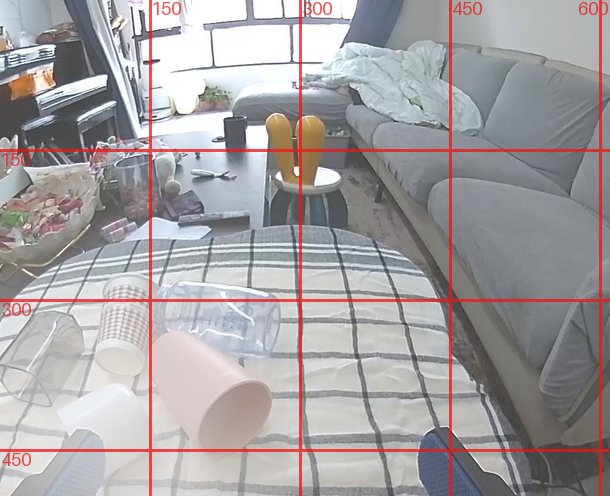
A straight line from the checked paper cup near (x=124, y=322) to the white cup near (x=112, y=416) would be 11.7 centimetres long.
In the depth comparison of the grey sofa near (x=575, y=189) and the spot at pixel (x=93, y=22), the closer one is the grey sofa near (x=575, y=189).
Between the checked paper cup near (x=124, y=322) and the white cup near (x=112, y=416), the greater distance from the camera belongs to the checked paper cup.
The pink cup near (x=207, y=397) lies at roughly 26.1 centimetres from the camera.
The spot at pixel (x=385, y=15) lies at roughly 286.2 centimetres from the camera.
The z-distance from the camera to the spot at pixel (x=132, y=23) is 378.4 centimetres.
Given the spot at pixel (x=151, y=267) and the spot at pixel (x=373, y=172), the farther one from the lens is the spot at pixel (x=373, y=172).
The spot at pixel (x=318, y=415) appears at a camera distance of 32.7 centimetres.
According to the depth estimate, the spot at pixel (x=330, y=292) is 48.4 centimetres from the camera.
